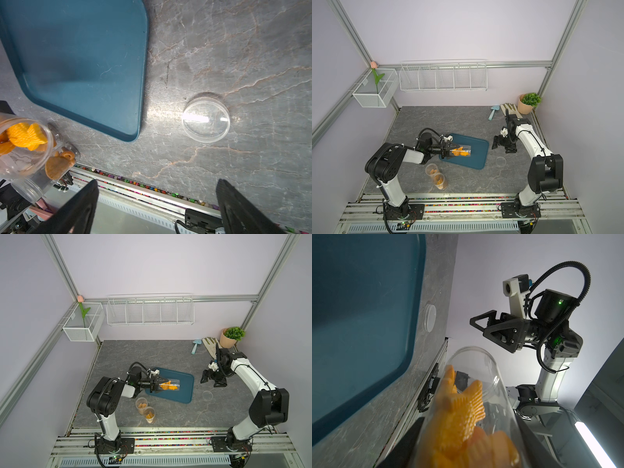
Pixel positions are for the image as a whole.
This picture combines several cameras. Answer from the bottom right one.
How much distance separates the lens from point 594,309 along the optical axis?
2.065ft

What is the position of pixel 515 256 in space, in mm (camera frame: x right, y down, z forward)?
(196, -372, 550)

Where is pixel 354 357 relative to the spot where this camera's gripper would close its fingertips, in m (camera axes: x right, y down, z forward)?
(-0.108, -0.043, 0.028)

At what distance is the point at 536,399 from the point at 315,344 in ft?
1.74

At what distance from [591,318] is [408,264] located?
2.708 ft

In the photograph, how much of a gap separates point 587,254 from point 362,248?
770 mm

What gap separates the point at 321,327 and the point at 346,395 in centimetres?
6.8

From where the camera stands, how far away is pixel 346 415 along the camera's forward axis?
0.406 feet

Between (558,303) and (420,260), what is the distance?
0.910 ft

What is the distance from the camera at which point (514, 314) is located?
11.58 inches

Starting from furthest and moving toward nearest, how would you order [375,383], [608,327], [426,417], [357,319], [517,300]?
[608,327] > [517,300] > [375,383] > [357,319] > [426,417]

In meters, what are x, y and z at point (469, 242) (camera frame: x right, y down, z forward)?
(0.007, -0.412, 0.526)

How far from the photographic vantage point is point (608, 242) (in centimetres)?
51.6

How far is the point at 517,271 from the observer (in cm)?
57.2

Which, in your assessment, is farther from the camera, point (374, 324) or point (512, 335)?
point (512, 335)

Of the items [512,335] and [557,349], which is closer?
[512,335]

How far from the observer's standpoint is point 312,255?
0.08 metres

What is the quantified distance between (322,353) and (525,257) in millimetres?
681

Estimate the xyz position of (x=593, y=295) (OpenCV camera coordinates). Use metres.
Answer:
(0.568, -0.234, 0.604)

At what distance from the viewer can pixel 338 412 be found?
0.12 m

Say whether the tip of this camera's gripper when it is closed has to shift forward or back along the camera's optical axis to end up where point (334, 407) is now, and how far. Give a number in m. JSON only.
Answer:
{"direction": "forward", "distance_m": 0.020}

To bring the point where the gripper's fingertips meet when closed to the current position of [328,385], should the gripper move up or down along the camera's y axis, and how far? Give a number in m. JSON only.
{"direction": "up", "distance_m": 0.023}

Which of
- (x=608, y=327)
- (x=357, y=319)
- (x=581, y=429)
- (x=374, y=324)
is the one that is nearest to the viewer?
(x=357, y=319)

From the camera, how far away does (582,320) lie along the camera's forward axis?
653mm

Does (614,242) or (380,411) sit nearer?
(380,411)

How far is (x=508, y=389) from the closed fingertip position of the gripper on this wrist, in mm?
412

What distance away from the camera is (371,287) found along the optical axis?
127 millimetres
